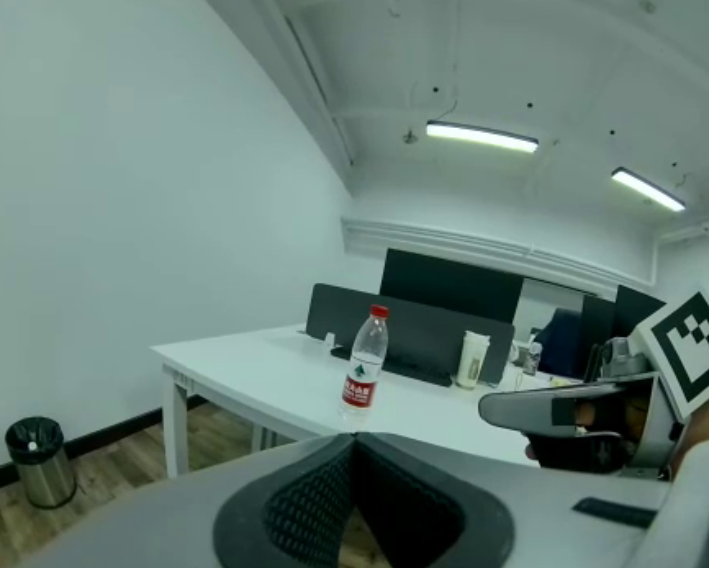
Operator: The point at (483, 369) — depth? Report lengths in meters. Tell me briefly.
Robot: Close to 0.83 metres.
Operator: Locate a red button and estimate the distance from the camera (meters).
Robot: I don't see any red button in this image.
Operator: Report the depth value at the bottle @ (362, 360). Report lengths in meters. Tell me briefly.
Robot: 0.43 metres or so.
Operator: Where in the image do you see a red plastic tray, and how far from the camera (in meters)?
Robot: No red plastic tray in view, so I can't say.
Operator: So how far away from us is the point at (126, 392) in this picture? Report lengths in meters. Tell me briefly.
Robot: About 0.94 metres from the camera.
